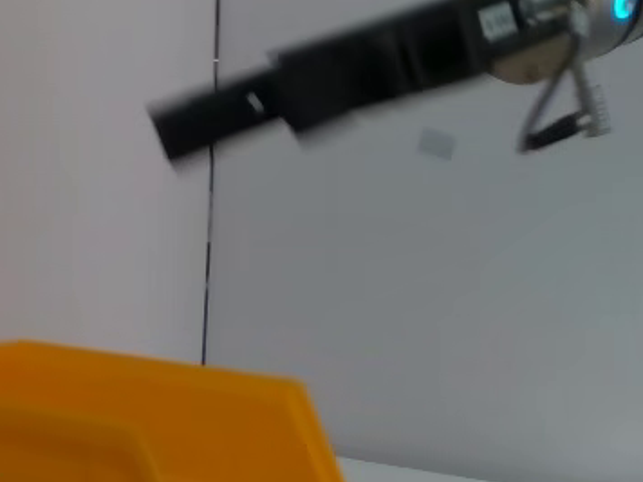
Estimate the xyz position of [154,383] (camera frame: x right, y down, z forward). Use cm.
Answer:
(-8.8, 7.5, 57.9)

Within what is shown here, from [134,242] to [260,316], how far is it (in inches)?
5.73

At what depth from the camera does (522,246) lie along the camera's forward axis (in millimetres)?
867

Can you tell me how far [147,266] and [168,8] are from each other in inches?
7.99

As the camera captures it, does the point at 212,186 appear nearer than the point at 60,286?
No

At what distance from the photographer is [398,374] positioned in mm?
904

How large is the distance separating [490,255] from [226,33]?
29.6 centimetres

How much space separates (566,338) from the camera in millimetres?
856

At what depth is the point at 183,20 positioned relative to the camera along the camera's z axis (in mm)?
899

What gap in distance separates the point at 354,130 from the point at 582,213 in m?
0.199

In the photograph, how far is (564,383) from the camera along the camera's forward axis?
33.75 inches

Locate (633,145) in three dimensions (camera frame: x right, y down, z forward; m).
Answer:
(0.236, -0.073, 0.838)

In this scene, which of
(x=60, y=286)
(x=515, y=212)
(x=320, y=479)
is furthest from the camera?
(x=515, y=212)

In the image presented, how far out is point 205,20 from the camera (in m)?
0.934

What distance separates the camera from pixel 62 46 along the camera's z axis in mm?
757

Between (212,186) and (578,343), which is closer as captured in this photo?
(578,343)

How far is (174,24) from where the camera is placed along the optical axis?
0.887 m

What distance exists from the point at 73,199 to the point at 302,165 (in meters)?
0.223

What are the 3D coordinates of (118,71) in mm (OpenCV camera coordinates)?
(-148, -123, 818)

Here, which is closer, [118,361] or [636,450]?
[118,361]

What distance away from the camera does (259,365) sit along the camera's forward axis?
95.0cm

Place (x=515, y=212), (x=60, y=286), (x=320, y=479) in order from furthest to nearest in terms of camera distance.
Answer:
(x=515, y=212), (x=60, y=286), (x=320, y=479)

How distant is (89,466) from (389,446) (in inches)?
19.50
